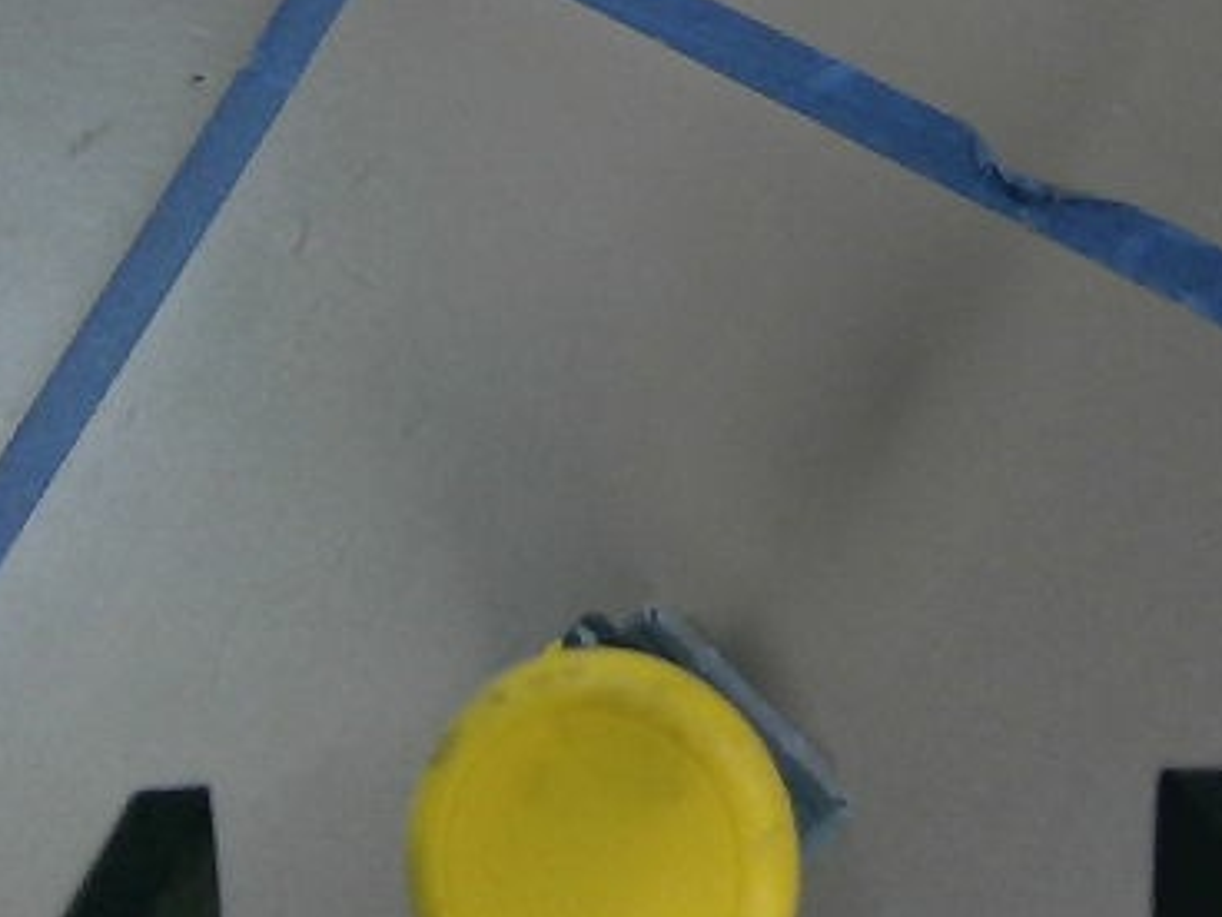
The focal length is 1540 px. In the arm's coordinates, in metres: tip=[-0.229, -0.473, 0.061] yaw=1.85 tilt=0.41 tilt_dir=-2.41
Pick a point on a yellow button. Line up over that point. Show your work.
Yellow button: at (602, 848)
Where the gripper would land: (674, 815)
Gap right in the image ~ -0.005 m
Gap up in the image ~ -0.002 m
Image right, in the arm's axes = (cos(yaw), sin(yaw)) = (cos(1.85), sin(1.85)) = (-0.276, 0.961)
Image up, in the arm's axes = (-sin(yaw), cos(yaw)) = (-0.961, -0.276)
Move = gap right * image right + gap up * image up = -0.005 * (-0.276, 0.961) + (-0.002) * (-0.961, -0.276) = (0.003, -0.004) m
Target = tip + move = (-0.229, -0.473) + (0.003, -0.004) = (-0.226, -0.477) m
Distance to move = sqrt(0.003**2 + (-0.004)**2) = 0.005 m
Already lined up (within 0.02 m)? 0.005 < 0.02, so yes
